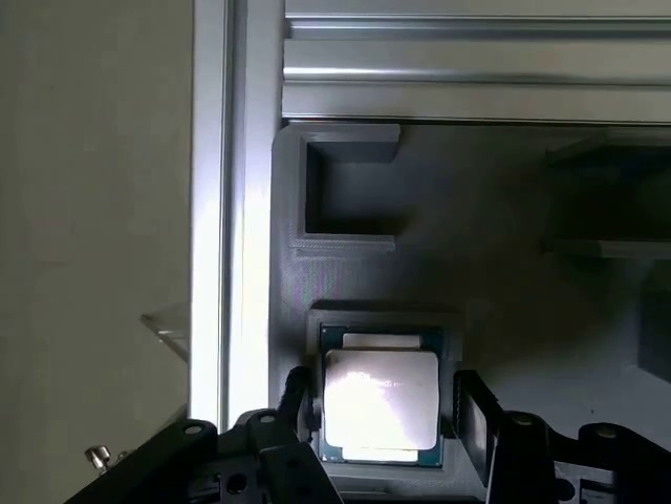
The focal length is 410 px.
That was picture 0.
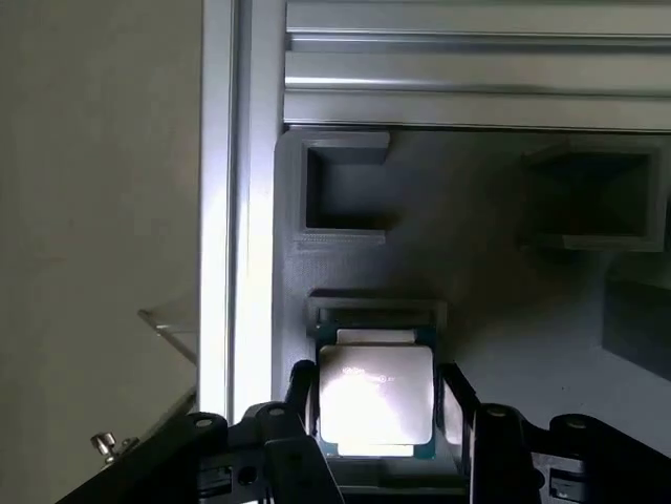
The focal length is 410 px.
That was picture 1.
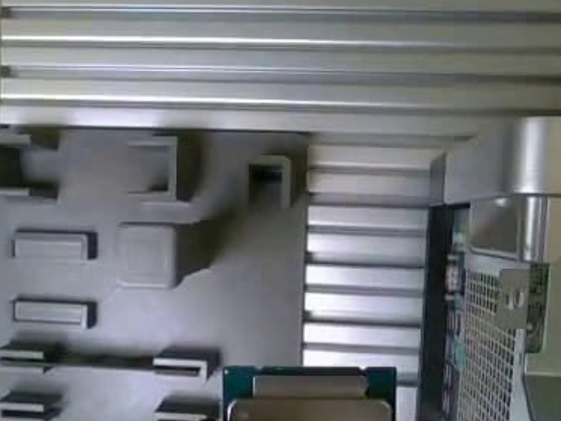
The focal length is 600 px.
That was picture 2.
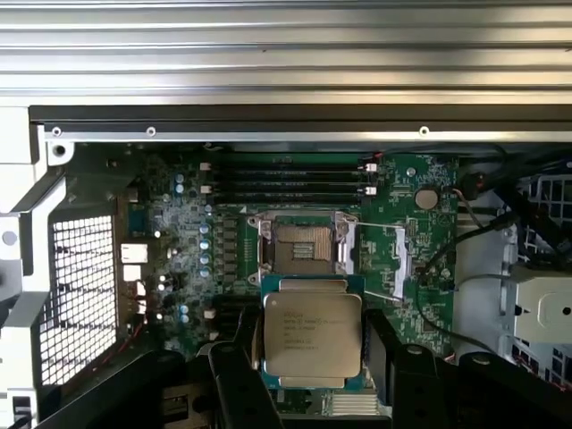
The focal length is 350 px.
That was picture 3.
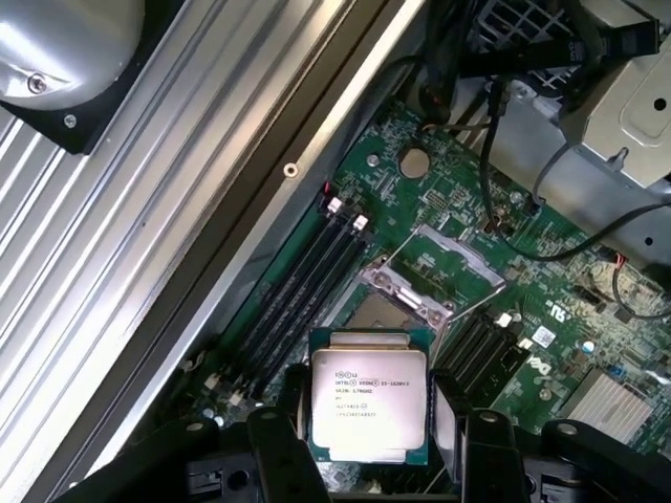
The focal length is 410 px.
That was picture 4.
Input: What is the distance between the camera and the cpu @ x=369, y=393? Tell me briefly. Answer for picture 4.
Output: It's roughly 14.0 centimetres from the lens.
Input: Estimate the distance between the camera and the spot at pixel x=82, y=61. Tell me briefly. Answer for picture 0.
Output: Close to 95.1 centimetres.
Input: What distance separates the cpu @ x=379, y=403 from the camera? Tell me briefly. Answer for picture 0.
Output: It's about 14.8 centimetres away.
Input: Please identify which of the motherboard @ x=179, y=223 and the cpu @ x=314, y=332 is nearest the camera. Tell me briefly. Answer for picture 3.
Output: It's the cpu.
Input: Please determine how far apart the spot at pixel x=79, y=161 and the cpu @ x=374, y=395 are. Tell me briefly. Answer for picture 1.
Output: I'd say 107.3 centimetres.
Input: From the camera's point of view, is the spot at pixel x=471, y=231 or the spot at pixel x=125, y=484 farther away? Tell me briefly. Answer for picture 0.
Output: It's the spot at pixel x=471, y=231.
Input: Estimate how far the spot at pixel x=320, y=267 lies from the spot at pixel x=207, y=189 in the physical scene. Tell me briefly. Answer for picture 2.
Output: approx 9.1 centimetres
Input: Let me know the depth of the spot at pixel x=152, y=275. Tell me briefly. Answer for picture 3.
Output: Around 33.7 centimetres.
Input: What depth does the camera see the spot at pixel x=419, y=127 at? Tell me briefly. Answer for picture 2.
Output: Its depth is about 39.3 centimetres.
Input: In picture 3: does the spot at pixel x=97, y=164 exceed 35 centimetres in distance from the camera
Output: No.
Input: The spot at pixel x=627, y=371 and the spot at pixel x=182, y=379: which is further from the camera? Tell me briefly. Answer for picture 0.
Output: My answer is the spot at pixel x=182, y=379.
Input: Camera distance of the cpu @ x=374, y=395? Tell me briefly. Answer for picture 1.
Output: 14.0 centimetres.
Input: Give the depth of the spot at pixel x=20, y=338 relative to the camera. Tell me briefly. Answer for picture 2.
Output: It's roughly 39.2 centimetres from the lens.
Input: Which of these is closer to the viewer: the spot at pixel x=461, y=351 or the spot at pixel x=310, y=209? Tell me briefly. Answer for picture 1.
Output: The spot at pixel x=310, y=209 is closest.
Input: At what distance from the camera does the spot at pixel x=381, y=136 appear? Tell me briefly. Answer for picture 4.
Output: The camera is 28.3 centimetres from the spot at pixel x=381, y=136.
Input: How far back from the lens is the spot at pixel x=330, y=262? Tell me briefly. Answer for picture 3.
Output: 32.9 centimetres from the camera.
